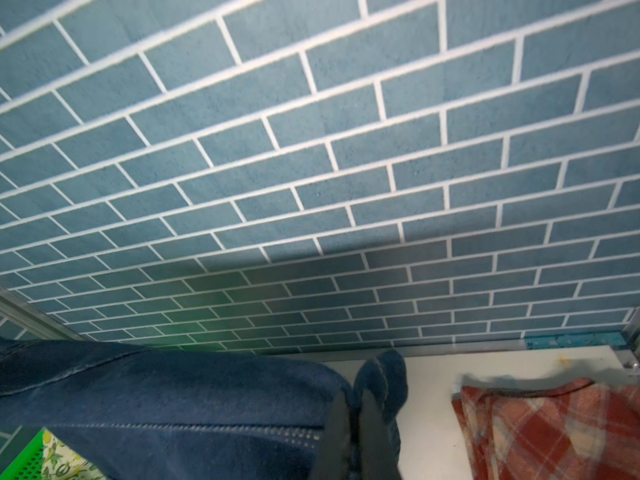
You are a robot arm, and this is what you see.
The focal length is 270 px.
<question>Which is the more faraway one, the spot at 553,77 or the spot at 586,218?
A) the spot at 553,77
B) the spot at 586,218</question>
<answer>B</answer>
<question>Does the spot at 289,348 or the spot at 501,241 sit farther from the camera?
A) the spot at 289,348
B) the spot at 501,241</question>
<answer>A</answer>
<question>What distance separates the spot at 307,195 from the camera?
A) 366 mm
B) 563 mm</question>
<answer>A</answer>
